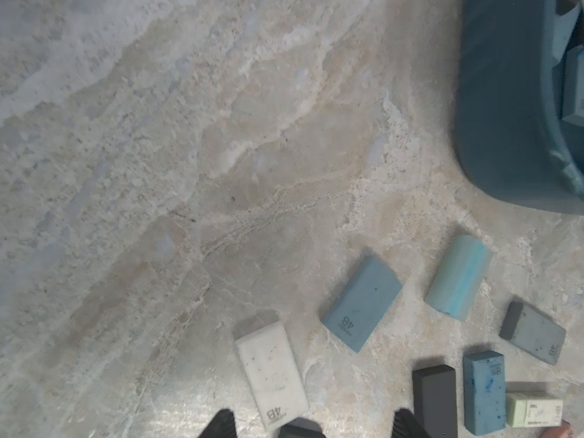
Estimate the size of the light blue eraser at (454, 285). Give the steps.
Physical size ≈ 4.4 cm
Edges: (443, 312), (475, 239)
Apparent size = √((475 − 443)² + (312 − 239)²) = 80 px
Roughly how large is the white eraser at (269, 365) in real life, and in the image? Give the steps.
Physical size ≈ 4.6 cm
Edges: (257, 330), (289, 420)
Apparent size = √((289 − 257)² + (420 − 330)²) = 96 px
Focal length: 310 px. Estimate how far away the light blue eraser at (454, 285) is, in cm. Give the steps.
Distance = focal length × physical size ÷ apparent size = 310 × 4.4 ÷ 80 = 17.1 cm
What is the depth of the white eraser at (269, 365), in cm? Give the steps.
Distance = focal length × physical size ÷ apparent size = 310 × 4.6 ÷ 96 = 14.9 cm
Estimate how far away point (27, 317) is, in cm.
12.8
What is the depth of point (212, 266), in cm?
14.9
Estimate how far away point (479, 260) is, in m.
0.177
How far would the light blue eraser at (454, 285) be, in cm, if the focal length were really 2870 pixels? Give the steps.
Distance = focal length × physical size ÷ apparent size = 2870 × 4.4 ÷ 80 = 157.9 cm
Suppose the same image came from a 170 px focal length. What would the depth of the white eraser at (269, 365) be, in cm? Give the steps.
Distance = focal length × physical size ÷ apparent size = 170 × 4.6 ÷ 96 = 8.1 cm
